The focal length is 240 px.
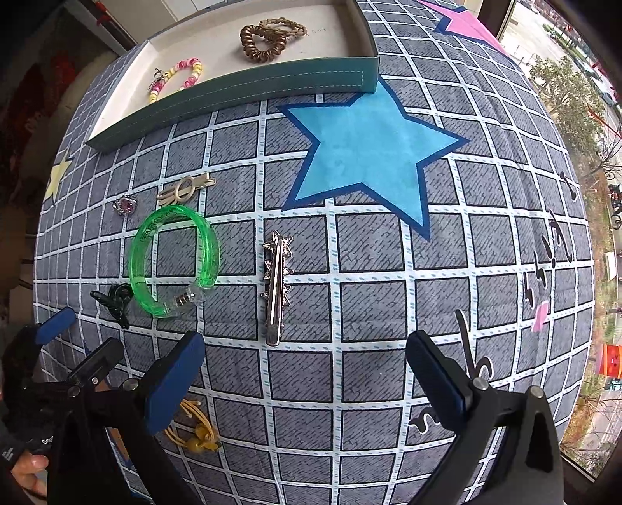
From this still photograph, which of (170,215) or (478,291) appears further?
(170,215)

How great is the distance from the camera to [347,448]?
121 millimetres

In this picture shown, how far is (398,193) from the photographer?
5.20 inches

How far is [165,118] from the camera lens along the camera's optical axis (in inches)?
6.07

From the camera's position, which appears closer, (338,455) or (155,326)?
(338,455)

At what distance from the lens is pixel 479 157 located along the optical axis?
12.4 centimetres

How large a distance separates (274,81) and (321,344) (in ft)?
0.58

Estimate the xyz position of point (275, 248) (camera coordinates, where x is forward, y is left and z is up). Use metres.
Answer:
(0.135, 0.017, 0.009)

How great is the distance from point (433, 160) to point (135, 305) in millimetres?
242

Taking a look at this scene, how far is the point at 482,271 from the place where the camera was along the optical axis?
0.391 feet

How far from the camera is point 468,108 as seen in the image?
0.13 meters

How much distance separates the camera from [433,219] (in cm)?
12.7

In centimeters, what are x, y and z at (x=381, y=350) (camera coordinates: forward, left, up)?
(12.5, -4.4, -4.9)

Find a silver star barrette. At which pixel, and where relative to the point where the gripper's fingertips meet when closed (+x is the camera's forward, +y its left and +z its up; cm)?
(276, 288), offset (0.1, 1.6, 2.4)

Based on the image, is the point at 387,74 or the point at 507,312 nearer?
the point at 507,312

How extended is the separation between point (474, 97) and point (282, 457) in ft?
1.05

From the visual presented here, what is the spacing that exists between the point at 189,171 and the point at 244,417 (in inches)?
7.10

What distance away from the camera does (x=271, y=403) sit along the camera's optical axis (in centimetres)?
13.2

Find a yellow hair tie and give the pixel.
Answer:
(196, 431)
